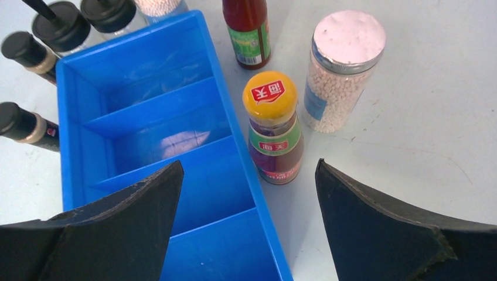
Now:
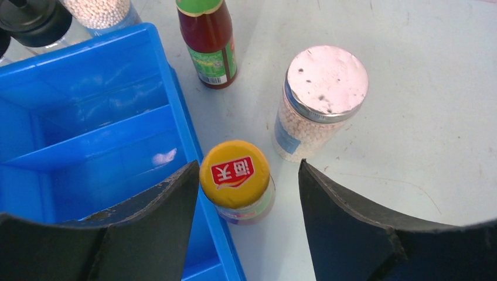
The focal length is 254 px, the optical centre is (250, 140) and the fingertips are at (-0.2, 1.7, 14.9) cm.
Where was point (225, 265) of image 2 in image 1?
[259, 208]
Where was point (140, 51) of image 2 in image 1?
[189, 35]
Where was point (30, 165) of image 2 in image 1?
[99, 130]
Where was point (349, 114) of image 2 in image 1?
[368, 64]
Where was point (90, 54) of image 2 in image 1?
[149, 38]
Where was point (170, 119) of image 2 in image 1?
[214, 91]
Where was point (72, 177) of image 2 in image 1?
[128, 144]
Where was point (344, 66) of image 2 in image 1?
[364, 25]
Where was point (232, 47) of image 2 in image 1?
[267, 28]
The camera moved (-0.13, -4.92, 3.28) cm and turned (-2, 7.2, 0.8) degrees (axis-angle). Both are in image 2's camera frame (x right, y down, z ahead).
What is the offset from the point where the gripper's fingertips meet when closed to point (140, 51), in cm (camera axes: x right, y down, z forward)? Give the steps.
Same point in image 1: (189, 35)
Lens distortion: small
Without the rotation = (189, 35) rotated by (2, -7.2, -0.8) degrees = (151, 21)
Shift in y = 21 − 51 = -30 px
Pixels from centre = 21 − 140 = -119 px
Depth = (focal length × move down − pixels from centre × move ahead) ÷ shift = (254 × (-4.92) − (-119) × 3.28) ÷ (-30) = (-1249.68 − (-390.32)) ÷ (-30) = -859.36 ÷ (-30) = 28.6 cm
Right of the camera ≈ -12.6 cm
Down from the camera ≈ -10.2 cm
Offset = (right, down, depth) − fingertips = (-12.6, -10.2, 28.6) − (-0.2, 1.7, 14.9) = (-12.4, -11.9, 13.7) cm
Is that point where the fingertips would close? no
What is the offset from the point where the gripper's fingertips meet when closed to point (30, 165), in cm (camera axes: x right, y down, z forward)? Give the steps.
Same point in image 1: (99, 130)
Lens distortion: small
Without the rotation = (99, 130) rotated by (2, -7.2, -0.8) degrees = (51, 122)
Shift in y = 122 − 165 = -43 px
Pixels from centre = 122 − 140 = -18 px
Depth = (focal length × move down − pixels from centre × move ahead) ÷ shift = (254 × (-4.92) − (-18) × 3.28) ÷ (-43) = (-1249.68 − (-59.04)) ÷ (-43) = -1190.64 ÷ (-43) = 27.7 cm
Right of the camera ≈ -24.4 cm
Down from the camera ≈ 2.8 cm
Offset = (right, down, depth) − fingertips = (-24.4, 2.8, 27.7) − (-0.2, 1.7, 14.9) = (-24.2, 1.1, 12.8) cm
Is that point where the fingertips would close? no
